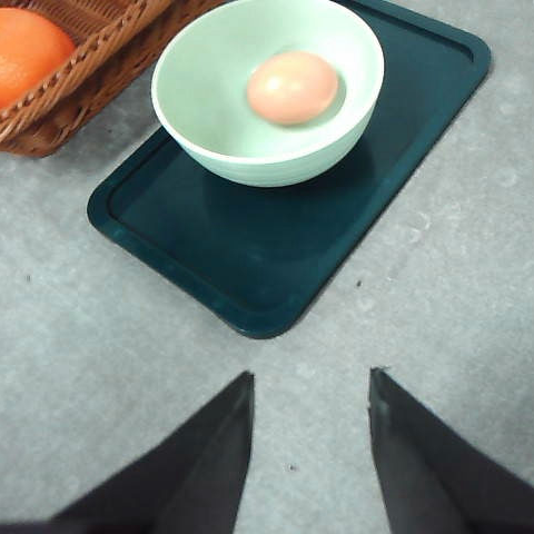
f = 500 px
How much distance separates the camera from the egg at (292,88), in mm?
I'd estimate 311 millimetres.
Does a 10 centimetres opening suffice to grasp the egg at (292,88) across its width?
yes
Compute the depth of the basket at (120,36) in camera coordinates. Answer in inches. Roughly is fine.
The camera is 13 inches from the basket at (120,36).
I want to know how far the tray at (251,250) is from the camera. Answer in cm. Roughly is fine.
31 centimetres, roughly.
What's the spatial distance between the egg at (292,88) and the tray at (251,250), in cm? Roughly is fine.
Around 10 centimetres, point to point.
